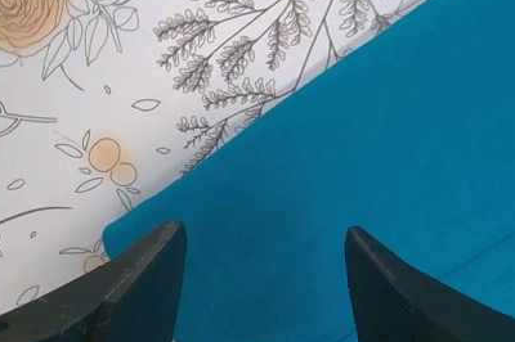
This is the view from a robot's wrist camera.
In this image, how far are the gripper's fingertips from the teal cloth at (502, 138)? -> 0.096 metres
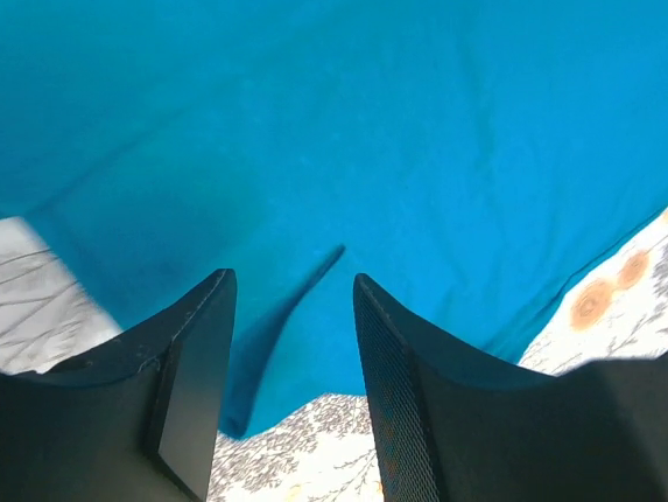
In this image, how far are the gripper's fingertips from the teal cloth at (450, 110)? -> 0.113 metres
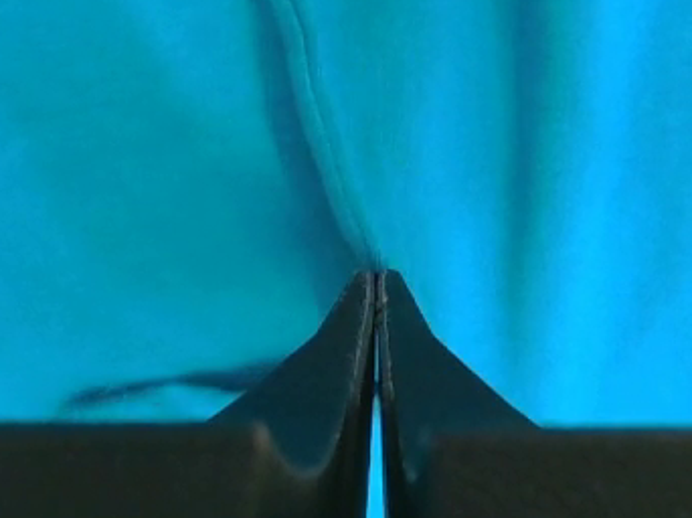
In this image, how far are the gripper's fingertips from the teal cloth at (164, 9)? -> 0.065 metres
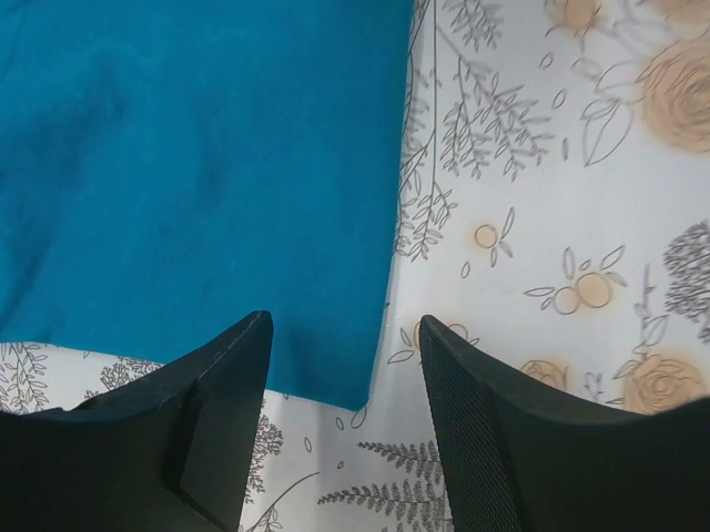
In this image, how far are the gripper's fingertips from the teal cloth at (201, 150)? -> 0.088 metres
